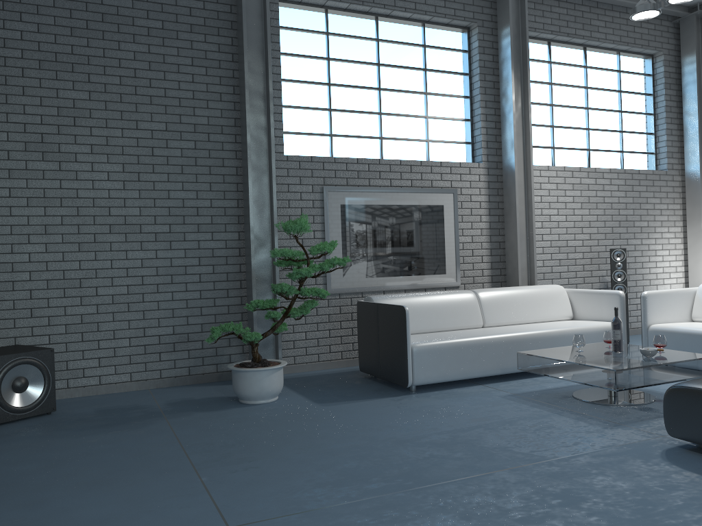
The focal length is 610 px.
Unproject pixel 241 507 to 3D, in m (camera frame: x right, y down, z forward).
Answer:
(-0.45, 1.01, 2.51)

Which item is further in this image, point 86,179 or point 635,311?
point 635,311

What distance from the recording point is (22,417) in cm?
411

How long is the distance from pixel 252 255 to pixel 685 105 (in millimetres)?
5846

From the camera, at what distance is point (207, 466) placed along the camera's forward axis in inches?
120

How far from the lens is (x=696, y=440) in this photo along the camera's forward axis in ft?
9.66

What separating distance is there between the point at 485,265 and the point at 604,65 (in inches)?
123

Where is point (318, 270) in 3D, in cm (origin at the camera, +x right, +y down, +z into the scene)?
(-23, 5, 431)

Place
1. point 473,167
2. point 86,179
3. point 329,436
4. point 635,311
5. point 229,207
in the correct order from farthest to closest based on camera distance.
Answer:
point 635,311, point 473,167, point 229,207, point 86,179, point 329,436

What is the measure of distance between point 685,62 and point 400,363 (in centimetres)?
577

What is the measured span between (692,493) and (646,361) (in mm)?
1467

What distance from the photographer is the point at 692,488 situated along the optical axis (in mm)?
2541

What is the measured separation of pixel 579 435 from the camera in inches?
131

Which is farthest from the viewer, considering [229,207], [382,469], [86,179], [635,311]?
[635,311]

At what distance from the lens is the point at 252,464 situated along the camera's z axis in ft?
10.0

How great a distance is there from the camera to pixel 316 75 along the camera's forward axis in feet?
19.4

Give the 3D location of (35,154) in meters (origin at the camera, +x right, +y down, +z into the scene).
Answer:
(-2.46, -0.85, 4.74)

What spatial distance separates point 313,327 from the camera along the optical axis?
18.6ft

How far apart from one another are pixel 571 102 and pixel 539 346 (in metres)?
3.60

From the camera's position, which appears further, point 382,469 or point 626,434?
point 626,434

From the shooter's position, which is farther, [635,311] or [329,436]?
[635,311]

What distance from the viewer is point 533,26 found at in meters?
6.76

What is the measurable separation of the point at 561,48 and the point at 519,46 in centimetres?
106
